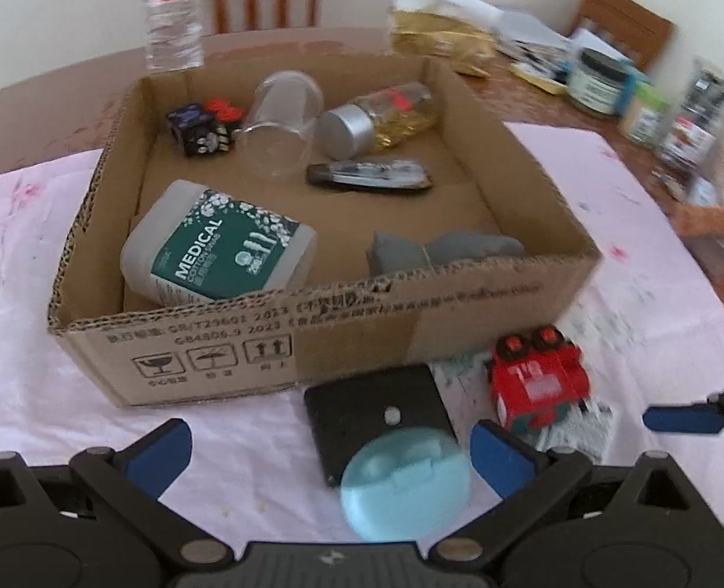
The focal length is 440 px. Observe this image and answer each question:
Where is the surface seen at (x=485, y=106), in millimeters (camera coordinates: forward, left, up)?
(278, -88, 132)

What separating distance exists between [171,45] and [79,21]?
35.47 inches

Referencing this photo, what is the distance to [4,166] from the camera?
31.4cm

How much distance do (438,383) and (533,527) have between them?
6.39 inches

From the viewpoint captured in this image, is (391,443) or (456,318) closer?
(391,443)

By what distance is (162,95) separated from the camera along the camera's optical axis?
0.972 ft

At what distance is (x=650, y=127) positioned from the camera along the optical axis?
437 millimetres

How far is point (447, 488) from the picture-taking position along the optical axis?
0.171m

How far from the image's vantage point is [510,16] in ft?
3.595

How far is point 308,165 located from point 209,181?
2.82 inches

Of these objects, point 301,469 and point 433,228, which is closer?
point 301,469

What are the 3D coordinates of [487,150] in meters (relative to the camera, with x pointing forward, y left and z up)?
(0.286, -0.089, 0.102)

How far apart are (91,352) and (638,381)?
1.010ft

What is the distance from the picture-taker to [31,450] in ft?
0.552

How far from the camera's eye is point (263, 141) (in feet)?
0.866

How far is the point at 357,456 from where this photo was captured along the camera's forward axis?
0.572 feet

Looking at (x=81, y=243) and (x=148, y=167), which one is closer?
(x=81, y=243)

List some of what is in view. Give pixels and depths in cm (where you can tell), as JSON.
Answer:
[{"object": "gold-filled jar", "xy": [383, 119], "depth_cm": 30.1}, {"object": "white cotton-swab tub", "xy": [220, 250], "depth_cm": 19.3}, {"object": "dark flat case", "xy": [356, 416], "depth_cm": 20.3}, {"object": "clear cup", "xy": [281, 130]}]
